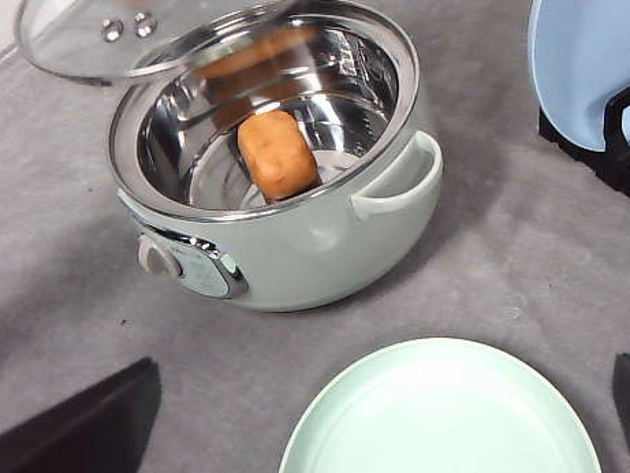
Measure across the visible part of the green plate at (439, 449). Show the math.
True size ≈ 19.4 cm
Edges: (286, 448), (593, 448)
Apparent size = 593 - 286 = 307 px
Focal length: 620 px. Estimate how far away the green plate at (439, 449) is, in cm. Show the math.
Depth = focal length × true size / apparent size = 620 × 19.4 / 307 = 39.2 cm
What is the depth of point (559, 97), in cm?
49.0
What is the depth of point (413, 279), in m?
0.499
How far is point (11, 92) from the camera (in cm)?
77.2
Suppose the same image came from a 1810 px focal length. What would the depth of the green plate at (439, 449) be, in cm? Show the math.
Depth = focal length × true size / apparent size = 1810 × 19.4 / 307 = 114.4 cm
